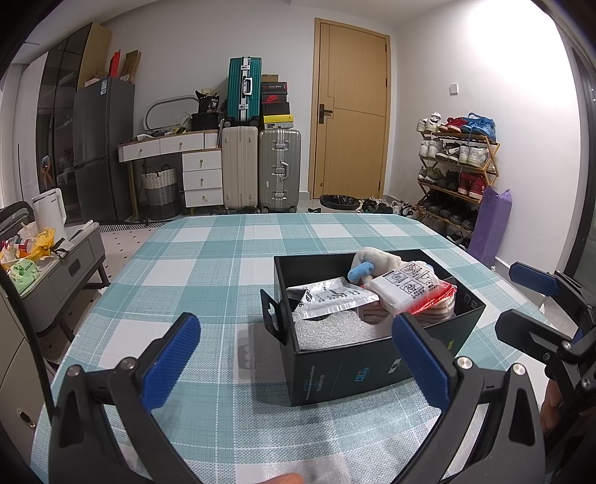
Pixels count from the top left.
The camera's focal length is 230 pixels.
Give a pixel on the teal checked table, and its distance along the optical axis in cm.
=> [209, 268], 32.8 centimetres
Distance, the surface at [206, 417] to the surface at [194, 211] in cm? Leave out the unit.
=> 197.2
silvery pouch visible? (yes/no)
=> yes
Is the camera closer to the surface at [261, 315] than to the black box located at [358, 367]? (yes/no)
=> no
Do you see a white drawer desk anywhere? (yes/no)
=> yes
